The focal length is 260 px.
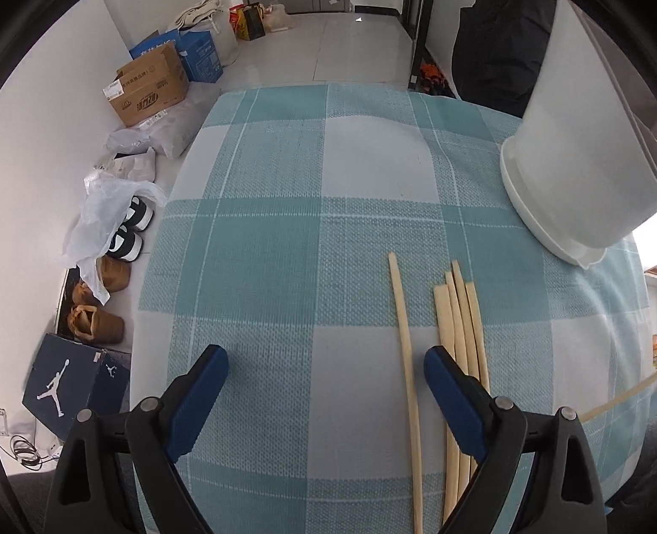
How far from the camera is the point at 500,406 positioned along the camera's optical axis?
64 mm

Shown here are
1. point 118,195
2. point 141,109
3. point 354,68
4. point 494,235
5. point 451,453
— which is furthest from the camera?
point 354,68

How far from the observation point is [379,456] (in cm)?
9.4

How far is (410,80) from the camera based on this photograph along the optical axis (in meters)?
0.784

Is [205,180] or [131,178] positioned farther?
[131,178]

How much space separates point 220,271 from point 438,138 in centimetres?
17.1

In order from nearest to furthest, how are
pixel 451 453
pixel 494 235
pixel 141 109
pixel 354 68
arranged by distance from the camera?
1. pixel 451 453
2. pixel 494 235
3. pixel 141 109
4. pixel 354 68

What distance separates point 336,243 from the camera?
13.3 centimetres

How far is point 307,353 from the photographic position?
113 millimetres

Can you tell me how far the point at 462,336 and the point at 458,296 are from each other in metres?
0.020

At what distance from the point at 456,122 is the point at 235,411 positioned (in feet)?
0.815

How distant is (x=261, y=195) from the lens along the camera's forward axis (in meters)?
0.145

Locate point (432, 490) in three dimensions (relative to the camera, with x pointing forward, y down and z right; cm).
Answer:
(8.4, 10.7, 5.2)

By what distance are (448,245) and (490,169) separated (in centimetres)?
8.2

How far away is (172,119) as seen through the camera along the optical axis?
65.1 centimetres

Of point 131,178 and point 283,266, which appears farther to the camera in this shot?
point 131,178

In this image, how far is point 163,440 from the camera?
0.051m

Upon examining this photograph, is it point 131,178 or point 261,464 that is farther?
point 131,178

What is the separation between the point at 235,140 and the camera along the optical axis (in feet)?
0.540

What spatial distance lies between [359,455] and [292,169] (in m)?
0.159

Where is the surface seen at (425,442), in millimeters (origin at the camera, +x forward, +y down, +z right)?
(95, 81, 46)

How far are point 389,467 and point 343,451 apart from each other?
0.024 metres

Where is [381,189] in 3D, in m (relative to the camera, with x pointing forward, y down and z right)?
(0.146, -0.045, 0.031)
